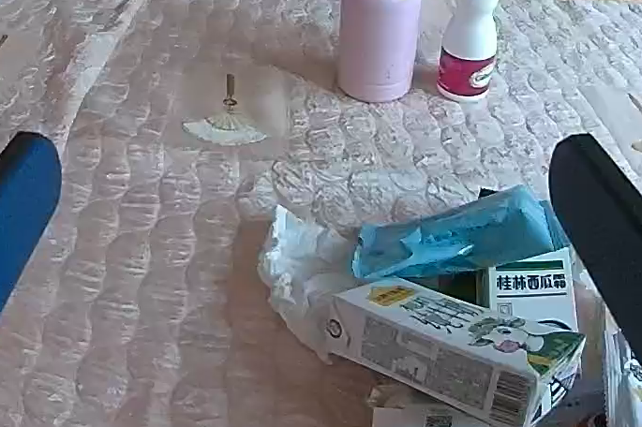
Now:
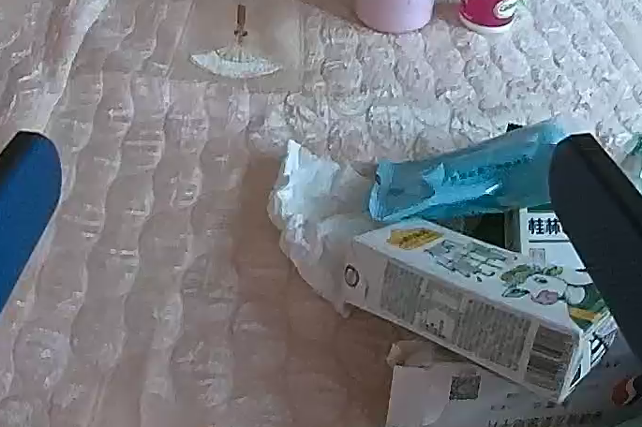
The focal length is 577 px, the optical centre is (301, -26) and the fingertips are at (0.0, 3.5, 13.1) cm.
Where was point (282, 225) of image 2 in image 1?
[271, 282]
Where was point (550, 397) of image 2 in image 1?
out of view
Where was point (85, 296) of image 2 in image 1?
[89, 345]
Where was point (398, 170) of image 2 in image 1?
[379, 233]
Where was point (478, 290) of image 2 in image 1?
[447, 340]
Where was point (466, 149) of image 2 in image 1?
[441, 213]
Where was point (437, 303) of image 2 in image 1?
[411, 352]
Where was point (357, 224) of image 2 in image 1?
[340, 282]
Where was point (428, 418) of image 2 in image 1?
out of view
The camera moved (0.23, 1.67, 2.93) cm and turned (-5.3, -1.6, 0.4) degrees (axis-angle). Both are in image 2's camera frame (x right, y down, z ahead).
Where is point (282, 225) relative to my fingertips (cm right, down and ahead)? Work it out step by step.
Match in image 1: (271, 282)
Lens distortion: too large to triangulate
Depth by eye ≈ 28.5 cm
Right of the camera ≈ -1.0 cm
Down from the camera ≈ 13.3 cm
From the fingertips = (right, down, depth) − fingertips = (-1.0, 13.3, 28.5) − (0.0, 3.5, 13.1) = (-1.0, 9.8, 15.4) cm
Is that point where the fingertips would close? no
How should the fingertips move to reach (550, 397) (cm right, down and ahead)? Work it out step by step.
Match in image 1: out of view, so can't triangulate
Depth by eye ≈ 15.7 cm
Right of the camera ≈ 9.3 cm
Down from the camera ≈ 15.8 cm
From the fingertips = (right, down, depth) − fingertips = (9.3, 15.8, 15.7) − (0.0, 3.5, 13.1) = (9.3, 12.3, 2.6) cm
Is that point where the fingertips would close? no
